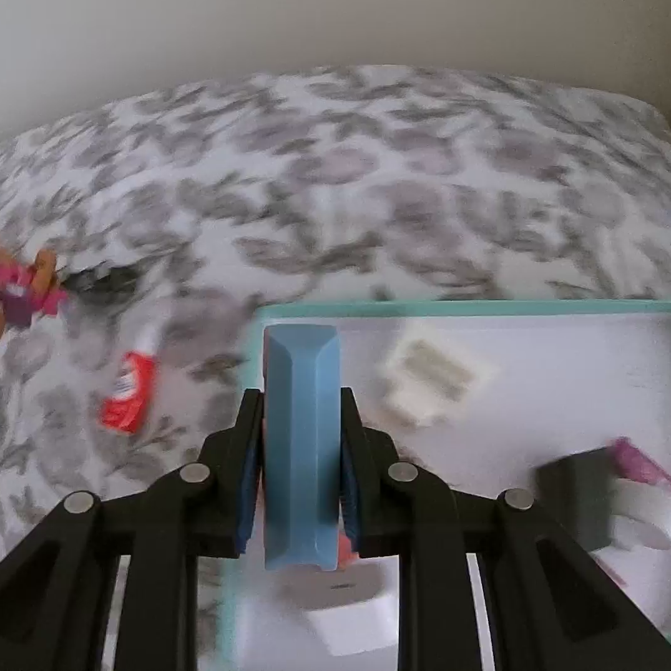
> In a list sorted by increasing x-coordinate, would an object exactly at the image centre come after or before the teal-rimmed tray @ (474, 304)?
Before.
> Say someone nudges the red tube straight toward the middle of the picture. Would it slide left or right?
Right.
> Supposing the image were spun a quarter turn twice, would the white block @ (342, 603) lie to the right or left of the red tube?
Left.
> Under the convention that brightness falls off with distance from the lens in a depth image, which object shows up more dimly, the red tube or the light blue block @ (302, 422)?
The red tube.
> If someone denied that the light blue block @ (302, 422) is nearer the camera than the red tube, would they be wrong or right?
Wrong.
